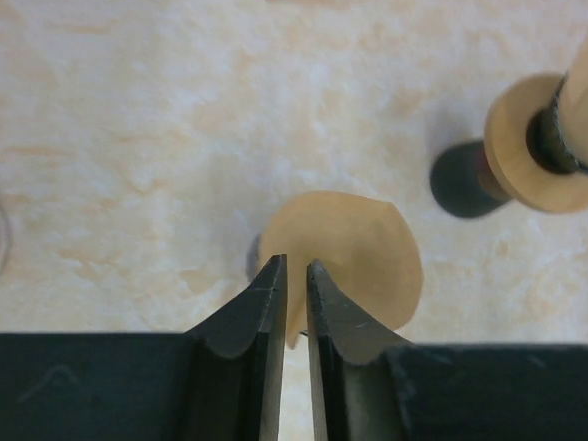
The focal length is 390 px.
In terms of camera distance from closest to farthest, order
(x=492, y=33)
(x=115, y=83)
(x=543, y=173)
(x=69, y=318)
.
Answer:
(x=543, y=173) < (x=69, y=318) < (x=115, y=83) < (x=492, y=33)

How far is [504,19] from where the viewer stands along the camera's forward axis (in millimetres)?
500

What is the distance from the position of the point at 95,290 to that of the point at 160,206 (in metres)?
0.107

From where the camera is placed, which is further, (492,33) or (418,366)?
(492,33)

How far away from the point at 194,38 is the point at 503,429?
488mm

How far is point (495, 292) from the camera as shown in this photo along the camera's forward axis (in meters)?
0.452

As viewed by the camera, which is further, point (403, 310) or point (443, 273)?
point (443, 273)

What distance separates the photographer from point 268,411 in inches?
3.43

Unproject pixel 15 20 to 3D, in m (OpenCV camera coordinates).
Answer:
(-0.304, -0.218, 0.418)

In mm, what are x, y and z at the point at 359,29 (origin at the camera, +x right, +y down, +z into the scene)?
(79, -232, 471)

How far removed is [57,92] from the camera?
16.33 inches

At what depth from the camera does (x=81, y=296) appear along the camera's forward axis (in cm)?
39.3

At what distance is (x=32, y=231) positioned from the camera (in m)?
0.394

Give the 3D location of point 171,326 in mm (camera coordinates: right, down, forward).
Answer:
(-126, 109, 401)

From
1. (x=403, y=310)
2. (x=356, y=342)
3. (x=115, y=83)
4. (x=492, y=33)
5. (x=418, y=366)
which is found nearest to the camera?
(x=418, y=366)

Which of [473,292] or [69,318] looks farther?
[473,292]

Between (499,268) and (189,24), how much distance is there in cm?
45.8

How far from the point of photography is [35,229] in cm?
39.5

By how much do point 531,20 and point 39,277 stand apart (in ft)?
2.170

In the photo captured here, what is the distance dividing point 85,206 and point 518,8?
58.4cm

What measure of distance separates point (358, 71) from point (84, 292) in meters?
0.390

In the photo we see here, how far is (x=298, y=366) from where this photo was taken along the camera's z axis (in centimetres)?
41.2

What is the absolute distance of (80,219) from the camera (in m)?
0.402
